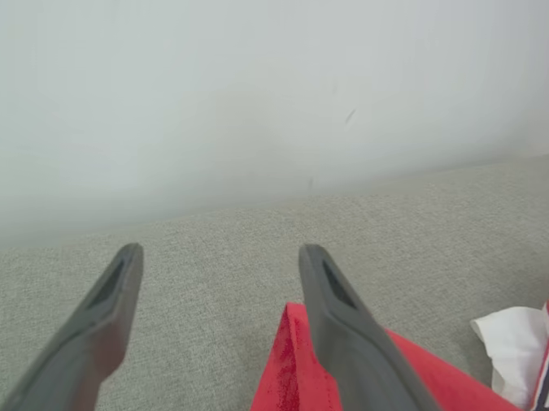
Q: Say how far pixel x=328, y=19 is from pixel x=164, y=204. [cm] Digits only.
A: 25.3
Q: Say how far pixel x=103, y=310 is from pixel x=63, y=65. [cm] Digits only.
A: 30.0
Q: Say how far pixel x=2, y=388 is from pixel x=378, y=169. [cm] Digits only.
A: 50.3
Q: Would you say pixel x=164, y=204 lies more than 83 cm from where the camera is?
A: no
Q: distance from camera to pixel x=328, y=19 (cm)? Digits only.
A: 39.6
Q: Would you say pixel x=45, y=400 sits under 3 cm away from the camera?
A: no
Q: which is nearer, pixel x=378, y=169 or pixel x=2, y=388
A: pixel x=2, y=388
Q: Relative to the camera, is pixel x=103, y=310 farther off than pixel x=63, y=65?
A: no
